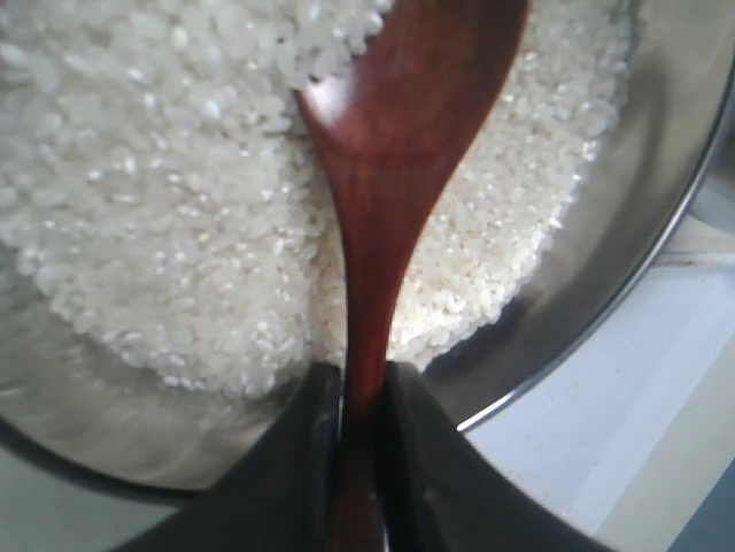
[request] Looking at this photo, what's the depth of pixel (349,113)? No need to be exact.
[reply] 9 cm
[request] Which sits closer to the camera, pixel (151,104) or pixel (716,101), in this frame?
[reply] pixel (151,104)
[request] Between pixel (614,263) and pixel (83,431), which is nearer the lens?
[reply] pixel (83,431)
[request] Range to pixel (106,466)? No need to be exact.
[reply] 9 cm
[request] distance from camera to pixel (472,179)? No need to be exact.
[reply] 13 cm
